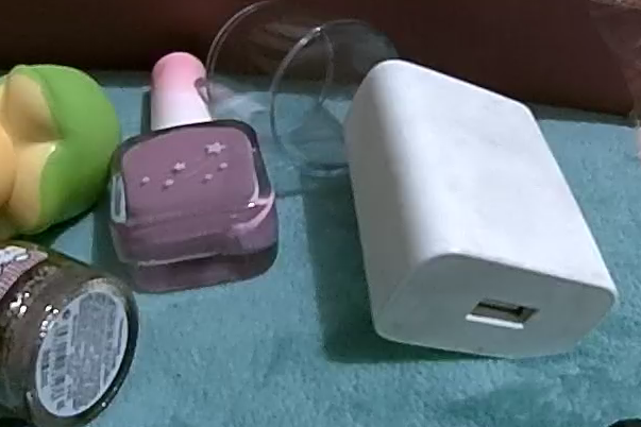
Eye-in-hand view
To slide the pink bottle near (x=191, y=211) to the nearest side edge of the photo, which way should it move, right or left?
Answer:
left
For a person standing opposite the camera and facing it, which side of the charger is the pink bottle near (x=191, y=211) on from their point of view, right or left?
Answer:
right
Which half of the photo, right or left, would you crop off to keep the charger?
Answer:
left
